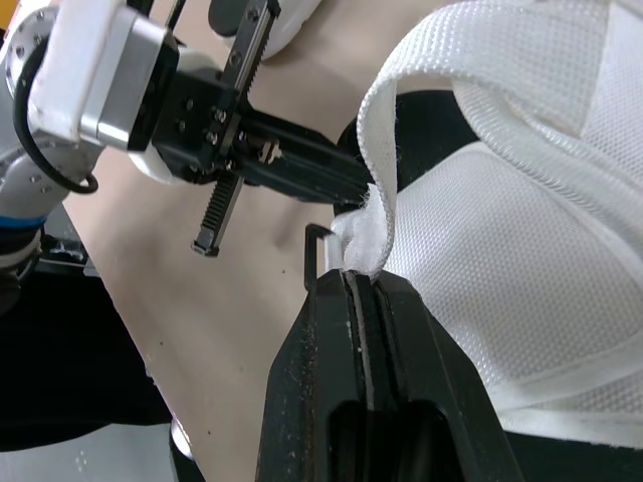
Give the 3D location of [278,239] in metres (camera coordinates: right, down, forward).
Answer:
(-0.026, -0.003, 0.241)

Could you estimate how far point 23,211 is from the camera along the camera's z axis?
8.51 inches

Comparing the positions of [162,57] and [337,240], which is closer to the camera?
[162,57]

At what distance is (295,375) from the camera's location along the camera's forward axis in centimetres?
6.1

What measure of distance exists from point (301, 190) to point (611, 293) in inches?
4.45

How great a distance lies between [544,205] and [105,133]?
0.447 ft

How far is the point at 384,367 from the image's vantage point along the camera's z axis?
62 millimetres

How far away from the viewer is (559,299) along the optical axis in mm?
107

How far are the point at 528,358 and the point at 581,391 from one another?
0.014m

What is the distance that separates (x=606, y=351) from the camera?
99mm

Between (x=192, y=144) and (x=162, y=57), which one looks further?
(x=192, y=144)

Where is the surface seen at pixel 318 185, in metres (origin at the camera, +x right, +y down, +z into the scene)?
(-0.001, -0.025, 0.165)

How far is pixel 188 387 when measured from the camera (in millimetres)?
249

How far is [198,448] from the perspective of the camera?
234mm

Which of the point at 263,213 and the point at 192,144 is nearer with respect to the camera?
the point at 192,144

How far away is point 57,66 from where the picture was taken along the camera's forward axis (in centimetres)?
11.6

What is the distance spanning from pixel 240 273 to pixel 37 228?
0.438 feet
